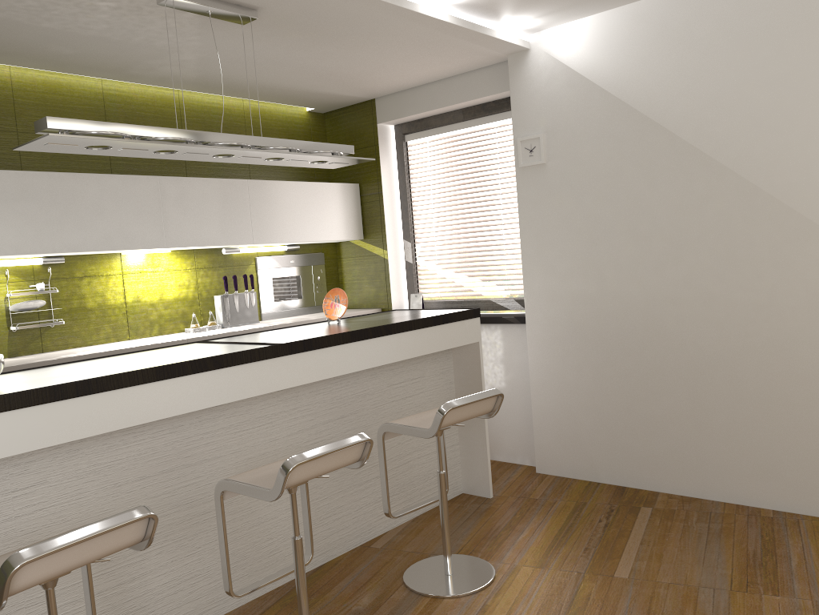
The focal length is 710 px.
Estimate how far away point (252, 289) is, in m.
4.949
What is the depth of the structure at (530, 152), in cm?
438.6
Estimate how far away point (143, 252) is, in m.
4.518
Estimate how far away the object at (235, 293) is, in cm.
485.1
